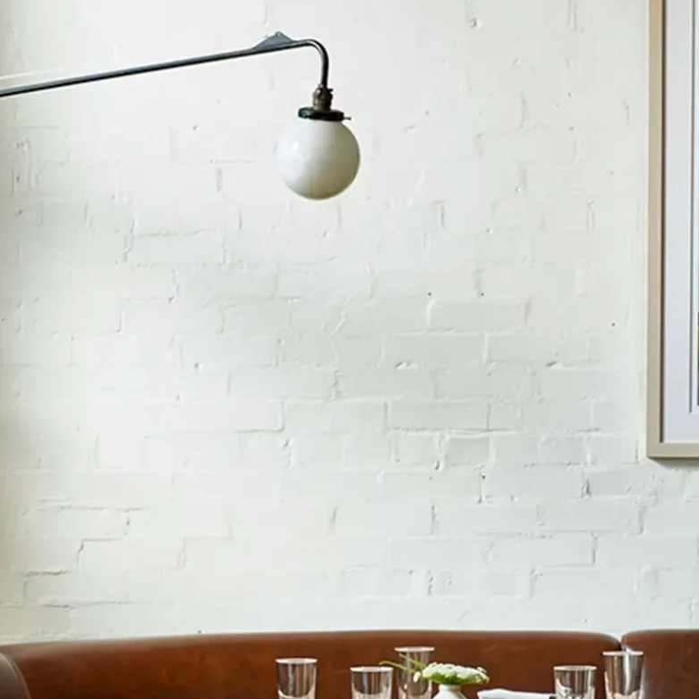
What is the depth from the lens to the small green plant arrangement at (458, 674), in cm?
503.1
